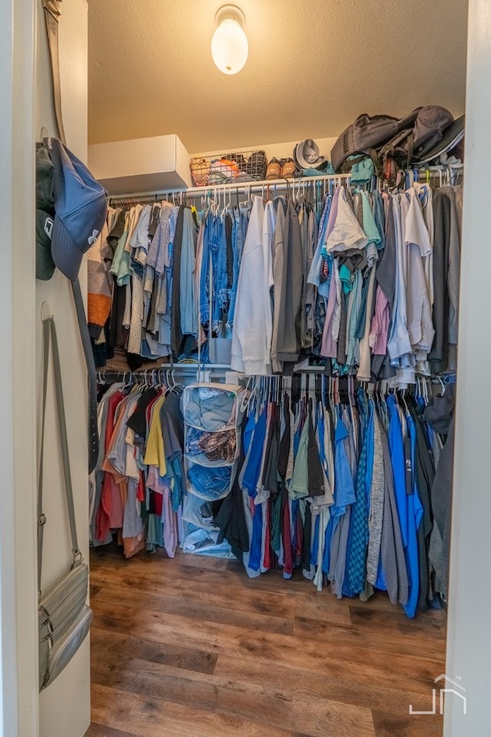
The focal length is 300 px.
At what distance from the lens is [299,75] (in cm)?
144

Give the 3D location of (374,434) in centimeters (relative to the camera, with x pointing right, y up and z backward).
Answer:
(64, -33, -147)

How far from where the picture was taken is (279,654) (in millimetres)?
1191

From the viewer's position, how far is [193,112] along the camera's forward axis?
167 centimetres

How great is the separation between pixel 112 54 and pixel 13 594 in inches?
79.9

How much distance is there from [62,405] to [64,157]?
60 centimetres

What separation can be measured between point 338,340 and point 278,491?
33.1 inches

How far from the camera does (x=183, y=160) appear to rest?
66.0 inches

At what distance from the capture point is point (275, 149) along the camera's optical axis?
1956mm

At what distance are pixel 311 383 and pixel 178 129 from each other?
175cm

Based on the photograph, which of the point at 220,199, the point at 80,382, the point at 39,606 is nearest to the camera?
the point at 39,606

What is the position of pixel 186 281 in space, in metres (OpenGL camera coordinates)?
(-0.32, 0.47, -1.60)

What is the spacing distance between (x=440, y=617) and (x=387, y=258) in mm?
1690

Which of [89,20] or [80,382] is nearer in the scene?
[80,382]

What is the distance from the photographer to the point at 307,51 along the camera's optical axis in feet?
4.34

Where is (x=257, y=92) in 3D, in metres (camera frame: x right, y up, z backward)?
(0.06, 1.43, -1.53)

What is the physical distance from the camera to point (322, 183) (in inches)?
62.2

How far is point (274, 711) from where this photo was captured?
1.00 meters

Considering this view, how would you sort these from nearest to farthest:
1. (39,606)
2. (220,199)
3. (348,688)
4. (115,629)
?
(39,606)
(348,688)
(115,629)
(220,199)

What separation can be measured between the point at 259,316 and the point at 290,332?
7.1 inches

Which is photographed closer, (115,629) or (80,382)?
(80,382)

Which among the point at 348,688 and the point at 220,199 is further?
the point at 220,199

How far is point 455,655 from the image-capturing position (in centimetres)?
46
